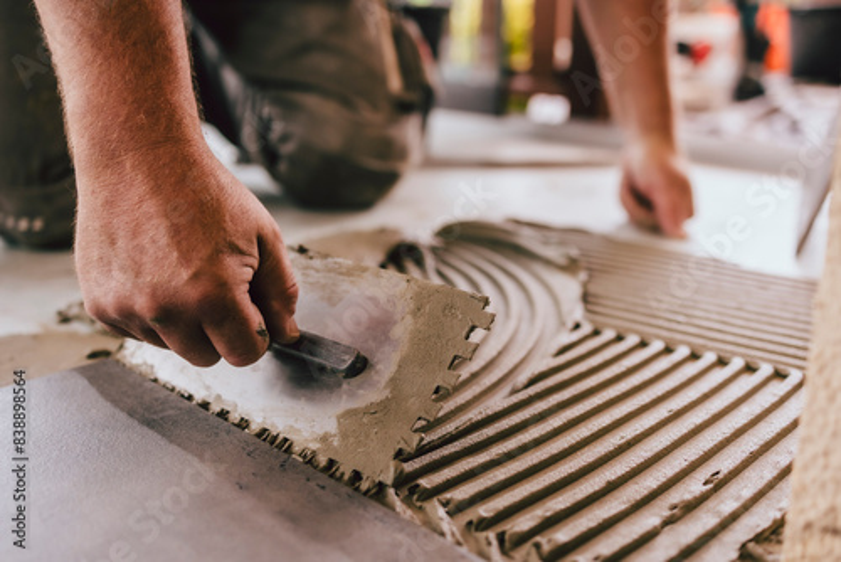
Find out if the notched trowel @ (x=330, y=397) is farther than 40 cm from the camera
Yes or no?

yes

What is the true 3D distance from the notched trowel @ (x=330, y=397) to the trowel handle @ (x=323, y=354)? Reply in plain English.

The 3D distance between the notched trowel @ (x=330, y=397) and the trowel handle @ (x=323, y=354) comes to 2.7 cm.

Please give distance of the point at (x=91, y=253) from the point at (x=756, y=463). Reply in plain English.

The segment joining the point at (x=91, y=253) and the point at (x=756, y=463) has a length of 40.0 cm.

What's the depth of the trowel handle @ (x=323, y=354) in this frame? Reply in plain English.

The camera sees the trowel handle @ (x=323, y=354) at a depth of 59.3 cm.

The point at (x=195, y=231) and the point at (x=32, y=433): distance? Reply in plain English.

Measured point to point, the point at (x=195, y=231) and the point at (x=32, y=433) are 16.8 cm apart.

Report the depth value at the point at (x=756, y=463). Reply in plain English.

The image puts the point at (x=756, y=463) at a depth of 57.8 cm.

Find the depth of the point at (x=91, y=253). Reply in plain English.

The point at (x=91, y=253) lies at roughly 55.5 cm from the camera.

